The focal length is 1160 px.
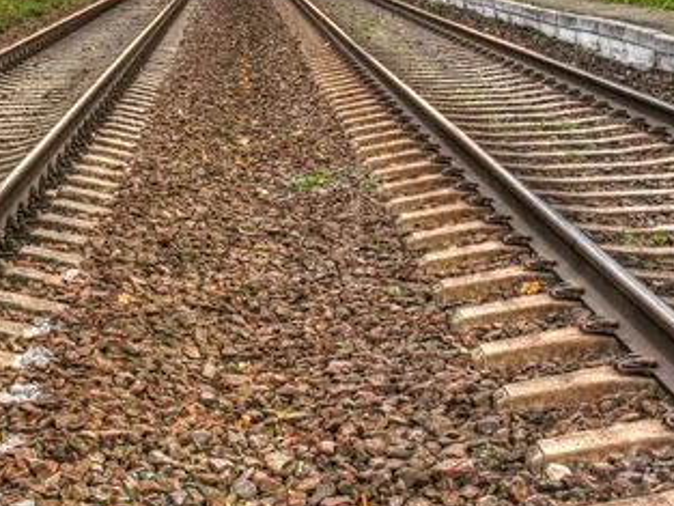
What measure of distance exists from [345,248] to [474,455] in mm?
2663

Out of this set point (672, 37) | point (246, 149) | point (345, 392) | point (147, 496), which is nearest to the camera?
point (147, 496)

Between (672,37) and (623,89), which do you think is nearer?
(623,89)

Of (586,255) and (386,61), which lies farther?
(386,61)

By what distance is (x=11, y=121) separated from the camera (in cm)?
1031

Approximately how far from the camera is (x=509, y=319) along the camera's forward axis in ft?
16.9

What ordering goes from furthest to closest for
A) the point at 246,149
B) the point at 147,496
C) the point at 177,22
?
the point at 177,22
the point at 246,149
the point at 147,496

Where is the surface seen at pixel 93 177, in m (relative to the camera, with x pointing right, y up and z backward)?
(-1.71, 0.53, -8.05)

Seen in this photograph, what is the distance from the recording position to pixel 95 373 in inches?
186

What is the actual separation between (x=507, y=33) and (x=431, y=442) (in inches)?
567

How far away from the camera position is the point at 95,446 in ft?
13.5

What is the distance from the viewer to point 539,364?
4.67m

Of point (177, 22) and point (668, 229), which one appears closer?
point (668, 229)

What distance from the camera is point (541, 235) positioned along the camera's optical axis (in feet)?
20.0

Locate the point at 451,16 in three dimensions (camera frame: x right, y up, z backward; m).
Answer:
(2.07, 4.32, -21.43)

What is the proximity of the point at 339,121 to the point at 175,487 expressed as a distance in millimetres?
6571

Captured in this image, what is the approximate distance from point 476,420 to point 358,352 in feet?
2.97

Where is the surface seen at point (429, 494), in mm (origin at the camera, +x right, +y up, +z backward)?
(299, -787, -3846)

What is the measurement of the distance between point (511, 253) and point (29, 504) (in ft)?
10.3

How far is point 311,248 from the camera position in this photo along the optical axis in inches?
262

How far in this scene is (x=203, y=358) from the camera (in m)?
5.06

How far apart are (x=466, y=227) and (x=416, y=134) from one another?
274 cm

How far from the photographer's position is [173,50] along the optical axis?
16.0m
